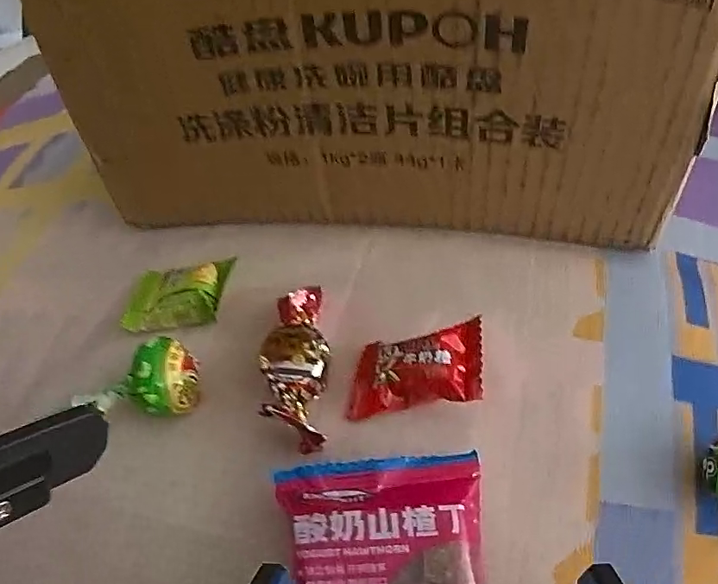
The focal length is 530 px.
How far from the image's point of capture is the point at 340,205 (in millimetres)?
205

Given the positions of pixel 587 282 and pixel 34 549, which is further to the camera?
pixel 587 282

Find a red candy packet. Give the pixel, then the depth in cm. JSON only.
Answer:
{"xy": [418, 370], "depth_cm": 14.9}

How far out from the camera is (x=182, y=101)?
175 millimetres

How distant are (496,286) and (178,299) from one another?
11.4cm

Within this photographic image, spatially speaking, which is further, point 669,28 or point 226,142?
point 226,142

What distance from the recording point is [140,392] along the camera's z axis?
0.509 feet

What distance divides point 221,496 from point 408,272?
3.98 inches

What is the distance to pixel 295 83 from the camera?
164 mm

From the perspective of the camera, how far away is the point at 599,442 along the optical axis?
0.467 feet

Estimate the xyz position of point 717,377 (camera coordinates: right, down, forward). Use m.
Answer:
(0.122, 0.023, 0.151)

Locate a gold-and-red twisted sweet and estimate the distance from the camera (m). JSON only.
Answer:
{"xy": [293, 364], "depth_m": 0.156}

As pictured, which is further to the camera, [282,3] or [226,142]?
[226,142]

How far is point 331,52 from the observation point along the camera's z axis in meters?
0.153

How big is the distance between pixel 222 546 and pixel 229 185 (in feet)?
0.440

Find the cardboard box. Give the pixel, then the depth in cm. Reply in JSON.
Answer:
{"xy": [393, 51], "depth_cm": 14.9}

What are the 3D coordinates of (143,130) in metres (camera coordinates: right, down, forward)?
(-0.082, -0.066, 0.187)

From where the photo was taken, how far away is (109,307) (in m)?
0.209

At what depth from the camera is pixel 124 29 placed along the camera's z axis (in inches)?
6.00
